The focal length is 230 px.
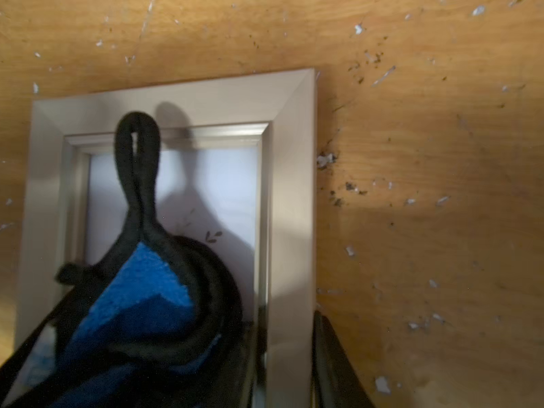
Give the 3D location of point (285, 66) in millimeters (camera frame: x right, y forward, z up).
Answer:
(6, 111, 62)

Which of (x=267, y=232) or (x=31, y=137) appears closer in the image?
(x=267, y=232)

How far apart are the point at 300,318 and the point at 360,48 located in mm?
112

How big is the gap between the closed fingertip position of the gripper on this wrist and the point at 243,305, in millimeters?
20

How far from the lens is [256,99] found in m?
0.10

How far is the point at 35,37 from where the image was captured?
0.15 metres

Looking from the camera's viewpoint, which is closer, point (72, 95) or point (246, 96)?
point (246, 96)

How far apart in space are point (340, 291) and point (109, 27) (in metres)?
0.19

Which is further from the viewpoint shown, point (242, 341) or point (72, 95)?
point (72, 95)

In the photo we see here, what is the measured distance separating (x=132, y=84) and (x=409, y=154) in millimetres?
149

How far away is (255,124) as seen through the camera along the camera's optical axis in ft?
0.33

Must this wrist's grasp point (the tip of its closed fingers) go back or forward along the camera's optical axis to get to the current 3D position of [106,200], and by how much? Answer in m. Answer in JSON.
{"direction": "forward", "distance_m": 0.022}

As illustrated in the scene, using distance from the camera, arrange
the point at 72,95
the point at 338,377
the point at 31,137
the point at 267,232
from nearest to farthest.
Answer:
1. the point at 338,377
2. the point at 267,232
3. the point at 31,137
4. the point at 72,95

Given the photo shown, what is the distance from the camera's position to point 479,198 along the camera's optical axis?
0.297 ft

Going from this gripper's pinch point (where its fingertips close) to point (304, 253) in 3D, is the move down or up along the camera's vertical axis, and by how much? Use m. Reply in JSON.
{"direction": "up", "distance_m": 0.032}

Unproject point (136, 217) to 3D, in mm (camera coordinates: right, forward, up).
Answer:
(-55, 92, -5)

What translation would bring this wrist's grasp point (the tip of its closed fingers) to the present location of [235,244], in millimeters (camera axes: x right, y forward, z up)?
(-21, 10, 33)

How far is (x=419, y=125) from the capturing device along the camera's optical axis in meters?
0.10

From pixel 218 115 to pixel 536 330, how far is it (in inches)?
5.72

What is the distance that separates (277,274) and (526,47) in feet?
0.43

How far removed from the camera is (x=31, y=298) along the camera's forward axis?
11.0 centimetres

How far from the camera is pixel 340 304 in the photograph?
9.6 centimetres

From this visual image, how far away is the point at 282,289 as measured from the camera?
0.09m

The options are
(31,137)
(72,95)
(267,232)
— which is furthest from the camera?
(72,95)

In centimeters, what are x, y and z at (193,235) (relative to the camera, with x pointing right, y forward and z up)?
(-3.7, 10.7, -1.4)

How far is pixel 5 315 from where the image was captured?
13.8cm

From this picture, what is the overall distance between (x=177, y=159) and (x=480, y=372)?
0.491 feet
